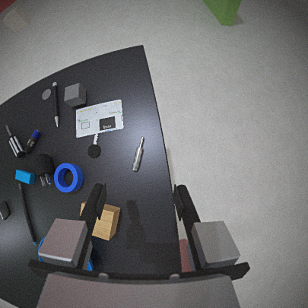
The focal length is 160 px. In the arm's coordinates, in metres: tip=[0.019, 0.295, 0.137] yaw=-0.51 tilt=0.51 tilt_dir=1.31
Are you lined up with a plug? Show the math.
Plug: pixel (137, 156)
Where the gripper would land: (148, 185)
Gap right in the picture ≈ -0.016 m
Gap up in the picture ≈ 0.043 m
Picture right, in the arm's axes = (cos(yaw), sin(yaw)) = (cos(-0.51), sin(-0.51)) = (0.873, -0.488)
Picture up, in the arm's axes = (-sin(yaw), cos(yaw)) = (0.488, 0.873)
Move = gap right × picture right + gap up × picture up = -0.016 × (0.873, -0.488) + 0.043 × (0.488, 0.873) = (0.007, 0.045) m
Target = tip + move = (0.019, 0.295) + (0.007, 0.045) = (0.026, 0.340) m
Length of the move = √(0.007² + 0.045²) = 0.046 m
Lined up (within 0.02 m)? 0.046 ≥ 0.02, so no
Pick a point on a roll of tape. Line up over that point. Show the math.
Roll of tape: pixel (60, 177)
Where the gripper would land: (148, 185)
Gap right in the picture ≈ -0.150 m
Gap up in the picture ≈ 0.009 m
Picture right, in the arm's axes = (cos(yaw), sin(yaw)) = (cos(-0.51), sin(-0.51)) = (0.873, -0.488)
Picture up, in the arm's axes = (-sin(yaw), cos(yaw)) = (0.488, 0.873)
Move = gap right × picture right + gap up × picture up = -0.150 × (0.873, -0.488) + 0.009 × (0.488, 0.873) = (-0.127, 0.081) m
Target = tip + move = (0.019, 0.295) + (-0.127, 0.081) = (-0.108, 0.376) m
Length of the move = √((-0.127)² + 0.081²) = 0.151 m
Lined up already (within 0.02 m)? 0.151 ≥ 0.02, so no
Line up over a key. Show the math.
Key: pixel (94, 148)
Where the gripper would land: (148, 185)
Gap right in the picture ≈ -0.088 m
Gap up in the picture ≈ 0.057 m
Picture right, in the arm's axes = (cos(yaw), sin(yaw)) = (cos(-0.51), sin(-0.51)) = (0.873, -0.488)
Picture up, in the arm's axes = (-sin(yaw), cos(yaw)) = (0.488, 0.873)
Move = gap right × picture right + gap up × picture up = -0.088 × (0.873, -0.488) + 0.057 × (0.488, 0.873) = (-0.049, 0.093) m
Target = tip + move = (0.019, 0.295) + (-0.049, 0.093) = (-0.030, 0.388) m
Length of the move = √((-0.049)² + 0.093²) = 0.105 m
Lined up already (within 0.02 m)? 0.105 ≥ 0.02, so no
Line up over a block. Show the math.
Block: pixel (106, 222)
Where the gripper would land: (148, 185)
Gap right in the picture ≈ -0.056 m
Gap up in the picture ≈ -0.052 m
Picture right, in the arm's axes = (cos(yaw), sin(yaw)) = (cos(-0.51), sin(-0.51)) = (0.873, -0.488)
Picture up, in the arm's axes = (-sin(yaw), cos(yaw)) = (0.488, 0.873)
Move = gap right × picture right + gap up × picture up = -0.056 × (0.873, -0.488) + (-0.052) × (0.488, 0.873) = (-0.074, -0.018) m
Target = tip + move = (0.019, 0.295) + (-0.074, -0.018) = (-0.055, 0.277) m
Length of the move = √((-0.074)² + (-0.018)²) = 0.076 m
Lined up already (within 0.02 m)? 0.076 ≥ 0.02, so no
